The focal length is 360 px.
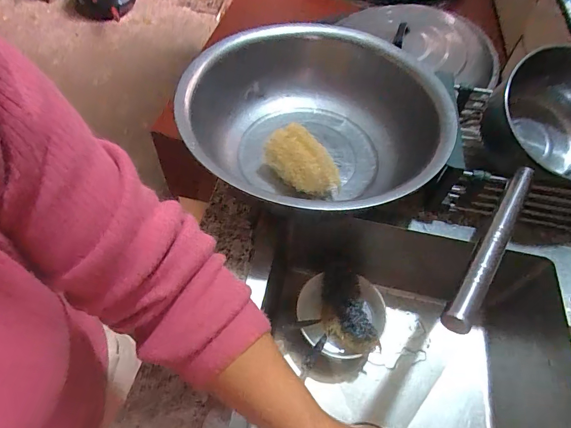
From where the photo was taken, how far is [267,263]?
0.558m

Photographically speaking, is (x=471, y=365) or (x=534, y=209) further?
(x=471, y=365)

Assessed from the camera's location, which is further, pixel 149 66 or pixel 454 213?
pixel 149 66

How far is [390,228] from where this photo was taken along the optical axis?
1.592ft

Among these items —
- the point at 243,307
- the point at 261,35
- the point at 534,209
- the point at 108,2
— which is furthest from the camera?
the point at 108,2

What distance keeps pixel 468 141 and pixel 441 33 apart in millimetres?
320

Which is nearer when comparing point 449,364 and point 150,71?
point 449,364

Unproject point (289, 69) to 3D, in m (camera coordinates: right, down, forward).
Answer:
(0.006, -0.217, 0.543)

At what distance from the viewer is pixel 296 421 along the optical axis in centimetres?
25.9

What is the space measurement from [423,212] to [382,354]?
0.722 feet

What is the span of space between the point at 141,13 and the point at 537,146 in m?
1.430

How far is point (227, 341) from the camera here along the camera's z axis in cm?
26.0

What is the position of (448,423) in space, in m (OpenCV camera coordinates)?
(0.220, 0.282, 0.490)

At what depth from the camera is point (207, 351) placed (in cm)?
25.6

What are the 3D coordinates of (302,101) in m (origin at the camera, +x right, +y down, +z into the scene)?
(0.026, -0.175, 0.566)

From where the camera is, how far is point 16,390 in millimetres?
186

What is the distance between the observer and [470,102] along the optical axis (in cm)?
51.5

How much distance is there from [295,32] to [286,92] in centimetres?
8.4

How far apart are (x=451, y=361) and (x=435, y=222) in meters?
0.217

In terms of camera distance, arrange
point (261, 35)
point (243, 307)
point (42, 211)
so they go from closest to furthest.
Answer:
point (42, 211), point (243, 307), point (261, 35)

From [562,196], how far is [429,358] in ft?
0.929

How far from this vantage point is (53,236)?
194 millimetres

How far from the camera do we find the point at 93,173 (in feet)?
0.683
